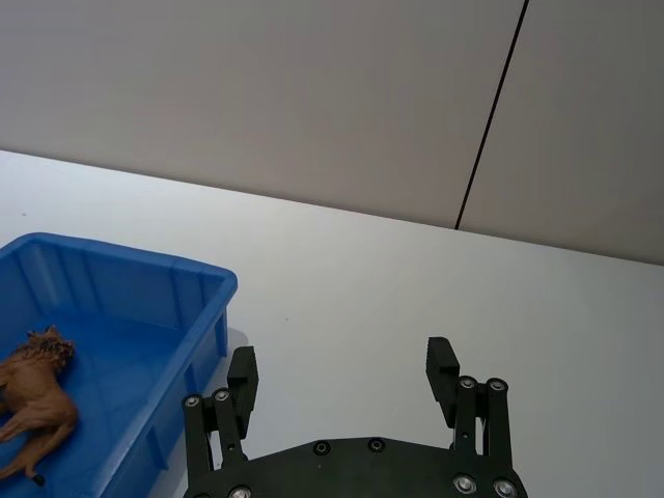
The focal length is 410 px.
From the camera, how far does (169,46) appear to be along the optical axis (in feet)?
1.554

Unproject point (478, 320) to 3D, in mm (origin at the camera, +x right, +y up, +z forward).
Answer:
(144, -69, 395)

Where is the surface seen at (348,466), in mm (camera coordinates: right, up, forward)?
(5, -57, 107)

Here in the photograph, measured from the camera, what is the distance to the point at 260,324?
367 millimetres

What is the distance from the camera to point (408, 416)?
1.012ft

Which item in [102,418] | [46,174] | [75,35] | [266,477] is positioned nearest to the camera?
[266,477]

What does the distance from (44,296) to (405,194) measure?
392 mm

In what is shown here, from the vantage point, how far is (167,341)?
0.333m

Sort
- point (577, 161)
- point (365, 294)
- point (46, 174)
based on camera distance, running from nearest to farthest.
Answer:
point (365, 294) → point (577, 161) → point (46, 174)

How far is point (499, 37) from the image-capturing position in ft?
1.317

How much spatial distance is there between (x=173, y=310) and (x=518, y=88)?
40.0cm

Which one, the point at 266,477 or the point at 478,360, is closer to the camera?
the point at 266,477

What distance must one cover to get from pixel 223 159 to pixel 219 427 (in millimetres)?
452

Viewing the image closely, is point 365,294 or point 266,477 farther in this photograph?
point 365,294

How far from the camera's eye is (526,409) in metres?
0.322

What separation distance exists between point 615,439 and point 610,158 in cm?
28.9

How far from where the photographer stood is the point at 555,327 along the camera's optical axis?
39.5 cm

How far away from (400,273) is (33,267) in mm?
334

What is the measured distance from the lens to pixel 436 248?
48.1 cm

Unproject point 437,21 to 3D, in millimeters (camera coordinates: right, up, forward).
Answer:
(106, 228, 405)

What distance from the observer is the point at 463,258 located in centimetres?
47.0

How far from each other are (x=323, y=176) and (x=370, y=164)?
0.064 meters

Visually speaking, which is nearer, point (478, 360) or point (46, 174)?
point (478, 360)
